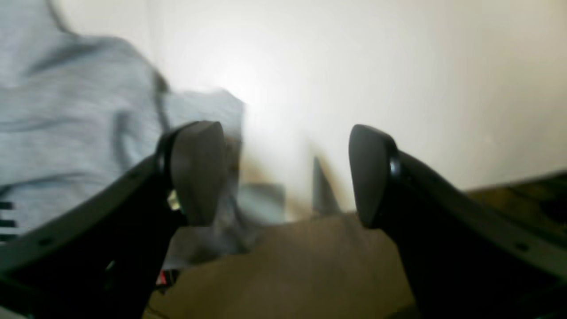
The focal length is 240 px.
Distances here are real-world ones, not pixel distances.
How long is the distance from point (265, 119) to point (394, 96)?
114 millimetres

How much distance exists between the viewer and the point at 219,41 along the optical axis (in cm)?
17.3

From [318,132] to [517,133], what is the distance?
0.707 ft

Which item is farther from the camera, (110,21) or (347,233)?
(347,233)

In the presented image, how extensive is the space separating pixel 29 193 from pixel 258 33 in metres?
0.197

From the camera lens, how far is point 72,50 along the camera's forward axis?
156 mm

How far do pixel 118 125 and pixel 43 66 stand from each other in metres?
0.056

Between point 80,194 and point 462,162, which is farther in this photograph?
point 462,162

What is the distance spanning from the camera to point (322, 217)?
8.55 inches

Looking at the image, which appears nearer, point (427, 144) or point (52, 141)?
point (52, 141)

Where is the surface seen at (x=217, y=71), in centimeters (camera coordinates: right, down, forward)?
(-4.9, -6.4, 17.6)

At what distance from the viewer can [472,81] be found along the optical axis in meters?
0.222

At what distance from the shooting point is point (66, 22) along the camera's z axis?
6.02 inches

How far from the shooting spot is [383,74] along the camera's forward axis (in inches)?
7.97

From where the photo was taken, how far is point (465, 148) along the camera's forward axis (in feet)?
0.773

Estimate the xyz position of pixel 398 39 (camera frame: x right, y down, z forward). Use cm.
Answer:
(9.3, -9.9, 19.9)

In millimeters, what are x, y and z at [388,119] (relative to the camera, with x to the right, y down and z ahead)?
(91, -35, 212)

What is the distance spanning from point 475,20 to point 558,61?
0.380 feet

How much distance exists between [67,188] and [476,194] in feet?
1.186

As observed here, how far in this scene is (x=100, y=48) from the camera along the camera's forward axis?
158mm

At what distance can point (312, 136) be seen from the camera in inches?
7.89
